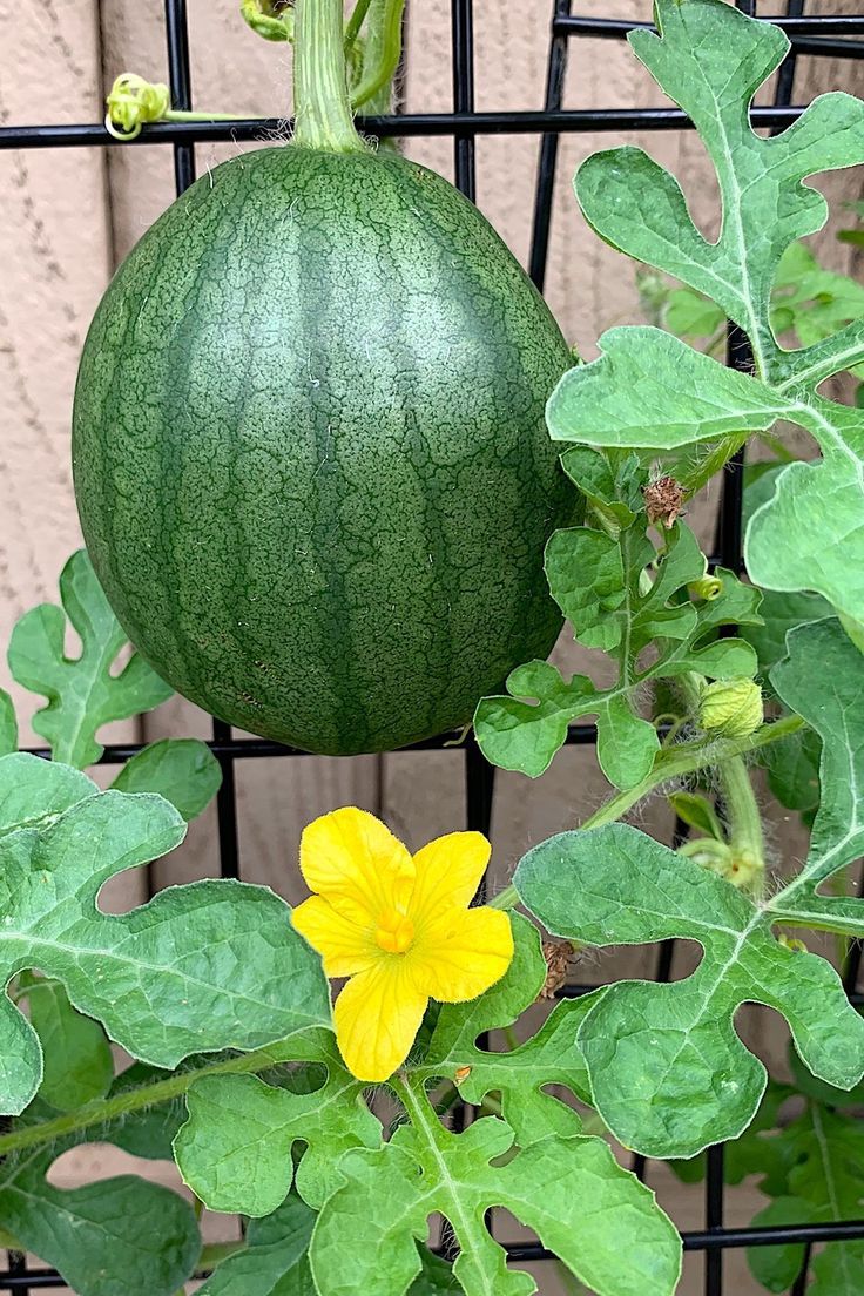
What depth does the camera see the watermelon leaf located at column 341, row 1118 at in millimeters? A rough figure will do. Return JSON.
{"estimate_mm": 326}
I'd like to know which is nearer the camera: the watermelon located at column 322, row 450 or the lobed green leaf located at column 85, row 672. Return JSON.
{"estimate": "watermelon"}
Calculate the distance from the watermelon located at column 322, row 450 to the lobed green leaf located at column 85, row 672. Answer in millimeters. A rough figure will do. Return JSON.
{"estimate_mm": 107}
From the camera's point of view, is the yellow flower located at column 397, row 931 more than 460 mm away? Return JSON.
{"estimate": false}
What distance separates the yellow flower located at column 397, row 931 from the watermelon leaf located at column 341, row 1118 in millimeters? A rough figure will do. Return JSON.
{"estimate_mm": 33}
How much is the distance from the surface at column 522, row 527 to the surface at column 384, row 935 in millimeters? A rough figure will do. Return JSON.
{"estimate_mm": 78}
